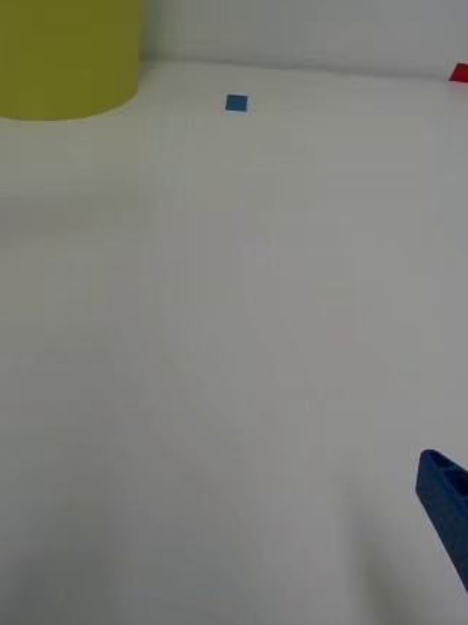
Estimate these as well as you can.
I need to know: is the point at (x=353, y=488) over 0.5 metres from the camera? No
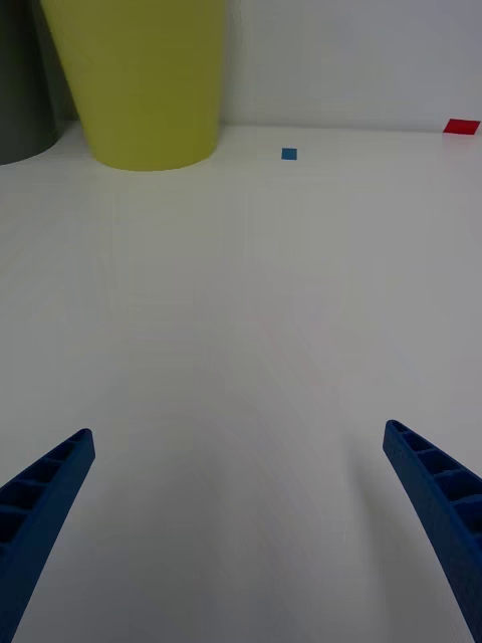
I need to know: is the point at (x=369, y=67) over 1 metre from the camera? No
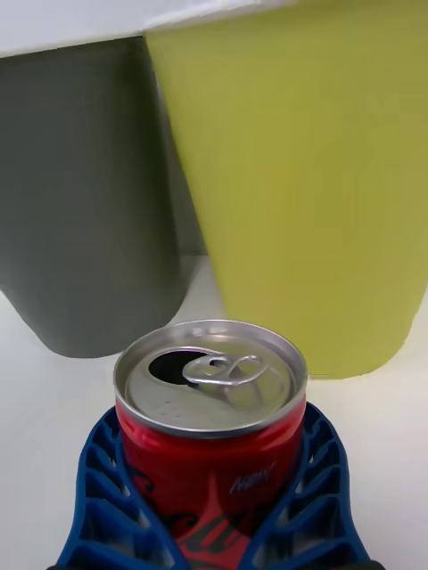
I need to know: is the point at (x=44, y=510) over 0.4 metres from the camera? No
